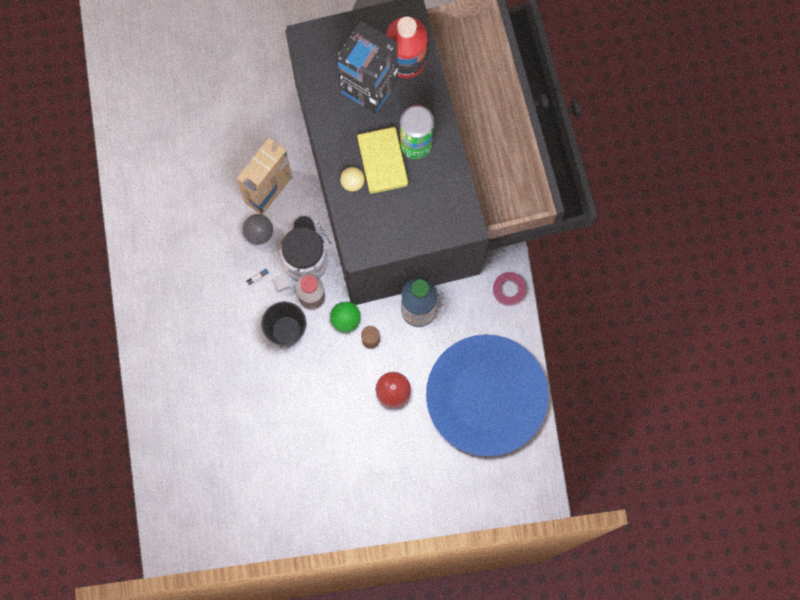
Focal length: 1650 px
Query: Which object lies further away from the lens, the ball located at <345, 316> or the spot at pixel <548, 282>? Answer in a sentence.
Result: As for the ball located at <345, 316> and the spot at pixel <548, 282>, the farther away is the spot at pixel <548, 282>.
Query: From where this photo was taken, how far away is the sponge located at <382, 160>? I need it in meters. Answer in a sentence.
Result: The estimated depth of the sponge located at <382, 160> from the camera is 2.73 meters.
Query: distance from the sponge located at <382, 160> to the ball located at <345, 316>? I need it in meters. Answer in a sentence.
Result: The estimated distance from the ball located at <345, 316> to the sponge located at <382, 160> is 0.34 meters.
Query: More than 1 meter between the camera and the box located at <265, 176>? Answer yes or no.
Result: yes
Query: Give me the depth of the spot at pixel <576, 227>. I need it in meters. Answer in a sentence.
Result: The z-distance from the camera to the spot at pixel <576, 227> is 2.91 meters.
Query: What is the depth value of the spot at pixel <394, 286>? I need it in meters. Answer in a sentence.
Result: The camera is separated from the spot at pixel <394, 286> by 2.92 meters.
